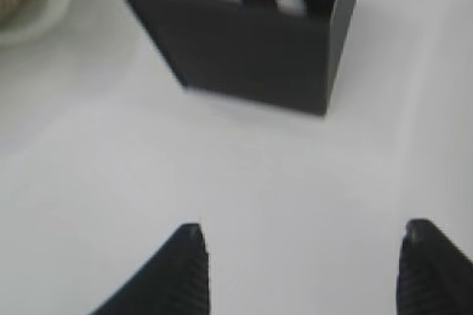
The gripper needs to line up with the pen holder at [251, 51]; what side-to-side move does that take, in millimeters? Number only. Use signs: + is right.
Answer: -16
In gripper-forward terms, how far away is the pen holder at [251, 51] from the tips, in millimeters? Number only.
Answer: 107
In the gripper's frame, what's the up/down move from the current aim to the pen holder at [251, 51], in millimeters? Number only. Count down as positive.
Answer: -5
